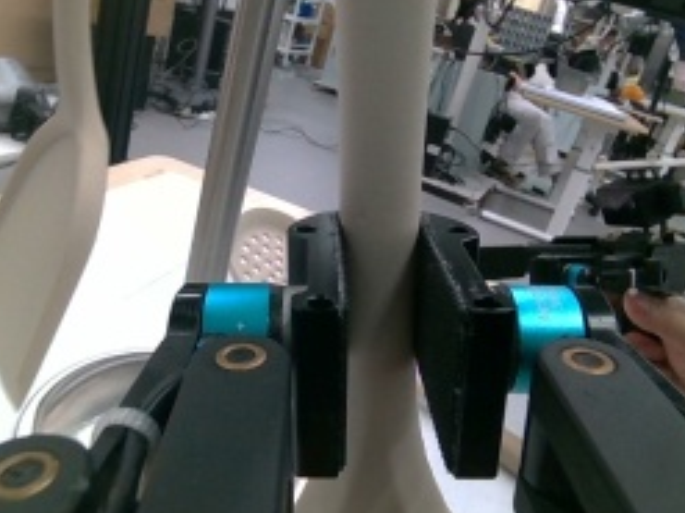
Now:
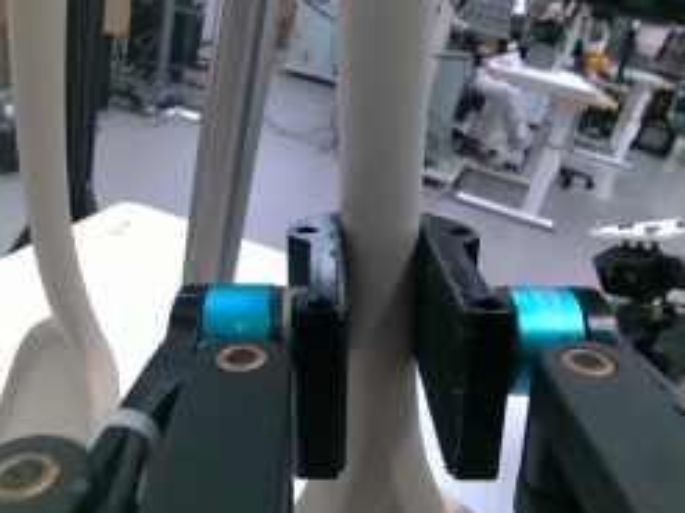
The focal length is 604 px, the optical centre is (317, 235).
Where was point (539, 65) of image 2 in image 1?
[571, 90]
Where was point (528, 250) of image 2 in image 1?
hidden
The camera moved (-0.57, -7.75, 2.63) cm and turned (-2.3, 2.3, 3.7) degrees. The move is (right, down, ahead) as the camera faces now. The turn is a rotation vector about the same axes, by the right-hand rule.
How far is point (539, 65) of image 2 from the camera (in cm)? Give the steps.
Match in image 1: (571, 90)
Lens distortion: small
Corrected for the turn = (571, 90) rotated by (2.3, -2.3, -3.7) degrees = (535, 51)
Shift in y = 51 - 65 = -14 px
Pixels from centre = 51 - 235 = -184 px
Depth = (focal length * move down - pixels from centre * move ahead) / shift = (604 * (-7.75) - (-184) * 2.63) / (-14) = (-4681 - (-483.92)) / (-14) = -4197.08 / (-14) = 299.8 cm
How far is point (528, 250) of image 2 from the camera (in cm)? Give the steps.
Match in image 1: hidden, so can't triangulate
Depth ~ 252.2 cm
